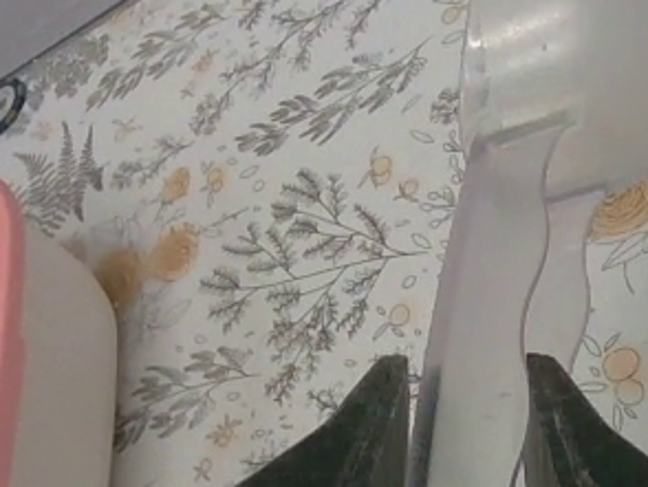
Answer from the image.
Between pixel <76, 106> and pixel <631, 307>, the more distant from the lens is pixel <76, 106>.
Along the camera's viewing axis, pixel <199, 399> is 39 cm out.
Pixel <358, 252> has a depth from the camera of 36 cm.
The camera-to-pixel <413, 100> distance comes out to 37 cm.
